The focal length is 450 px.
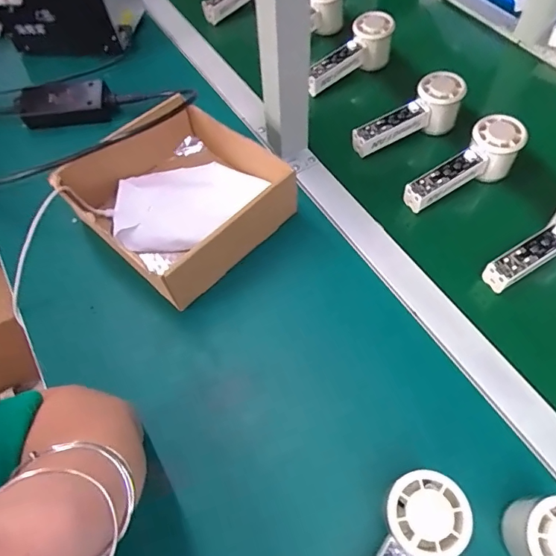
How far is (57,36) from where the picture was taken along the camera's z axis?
0.678m

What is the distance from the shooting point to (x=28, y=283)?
570 millimetres

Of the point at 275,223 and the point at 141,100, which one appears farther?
the point at 141,100

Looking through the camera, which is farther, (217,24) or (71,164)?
(217,24)

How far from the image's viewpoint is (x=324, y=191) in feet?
1.862

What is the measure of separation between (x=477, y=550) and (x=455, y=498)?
0.234 feet

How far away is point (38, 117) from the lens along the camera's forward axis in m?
0.605

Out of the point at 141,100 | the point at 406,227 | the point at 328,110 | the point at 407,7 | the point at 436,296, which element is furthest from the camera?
the point at 407,7

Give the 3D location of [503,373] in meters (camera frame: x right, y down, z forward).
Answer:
(0.211, 0.090, 0.416)

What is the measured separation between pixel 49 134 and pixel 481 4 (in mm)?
706

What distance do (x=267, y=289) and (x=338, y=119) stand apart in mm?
375

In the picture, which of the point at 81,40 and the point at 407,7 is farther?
the point at 407,7

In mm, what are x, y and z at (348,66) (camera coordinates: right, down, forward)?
(101, -302, 639)

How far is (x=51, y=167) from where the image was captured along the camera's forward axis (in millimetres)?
481

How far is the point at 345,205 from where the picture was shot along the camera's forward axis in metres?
0.554

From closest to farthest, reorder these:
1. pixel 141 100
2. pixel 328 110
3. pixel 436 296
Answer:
pixel 436 296
pixel 141 100
pixel 328 110

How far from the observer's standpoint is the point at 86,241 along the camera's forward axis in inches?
21.17

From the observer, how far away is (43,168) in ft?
1.585

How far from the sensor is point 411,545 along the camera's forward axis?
1.013ft

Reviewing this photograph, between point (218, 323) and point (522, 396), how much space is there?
296 millimetres

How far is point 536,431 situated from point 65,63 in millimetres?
796

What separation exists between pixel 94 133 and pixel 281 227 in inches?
13.08

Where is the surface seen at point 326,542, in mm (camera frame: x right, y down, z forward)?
(40, 221, 373)
